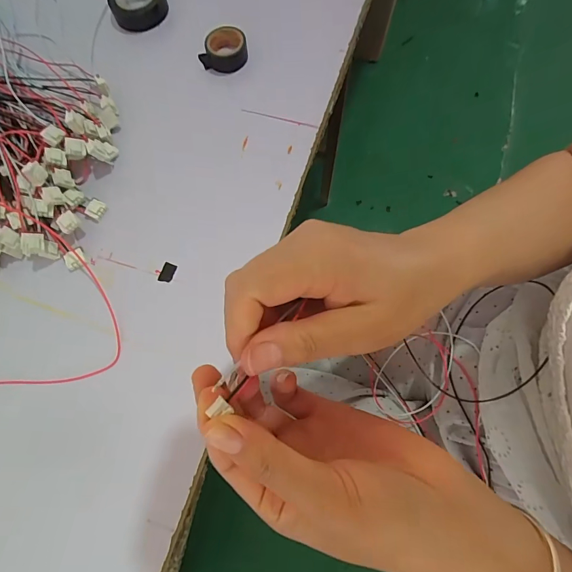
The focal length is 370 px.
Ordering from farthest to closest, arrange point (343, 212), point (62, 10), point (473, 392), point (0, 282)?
point (343, 212) → point (62, 10) → point (473, 392) → point (0, 282)

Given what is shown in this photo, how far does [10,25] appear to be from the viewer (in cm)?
41.7

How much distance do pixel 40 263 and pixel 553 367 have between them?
0.413 meters

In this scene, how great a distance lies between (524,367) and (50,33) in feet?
1.988

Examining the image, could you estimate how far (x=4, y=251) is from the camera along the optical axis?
315mm

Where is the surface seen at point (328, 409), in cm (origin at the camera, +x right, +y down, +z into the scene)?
(2.6, 7.6, 22.7)

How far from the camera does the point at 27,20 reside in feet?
1.380

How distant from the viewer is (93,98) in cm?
37.8

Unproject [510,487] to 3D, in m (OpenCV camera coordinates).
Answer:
(0.208, 0.187, 0.348)

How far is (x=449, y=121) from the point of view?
165.9cm

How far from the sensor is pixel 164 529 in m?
0.263

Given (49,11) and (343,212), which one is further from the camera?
(343,212)

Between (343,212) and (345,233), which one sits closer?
(345,233)

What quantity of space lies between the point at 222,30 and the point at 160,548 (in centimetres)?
46.3

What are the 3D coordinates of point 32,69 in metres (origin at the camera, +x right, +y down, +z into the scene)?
(-0.277, -0.236, 0.398)

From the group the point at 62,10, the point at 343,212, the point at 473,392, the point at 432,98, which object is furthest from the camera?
the point at 432,98

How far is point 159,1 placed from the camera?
1.323 feet

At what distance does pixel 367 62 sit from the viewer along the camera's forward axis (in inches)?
56.98

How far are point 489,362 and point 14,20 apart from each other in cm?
63.9

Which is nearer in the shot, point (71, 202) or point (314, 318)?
point (314, 318)

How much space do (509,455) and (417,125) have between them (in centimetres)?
159.0

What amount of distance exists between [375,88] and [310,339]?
1.554 metres

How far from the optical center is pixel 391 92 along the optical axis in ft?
4.924
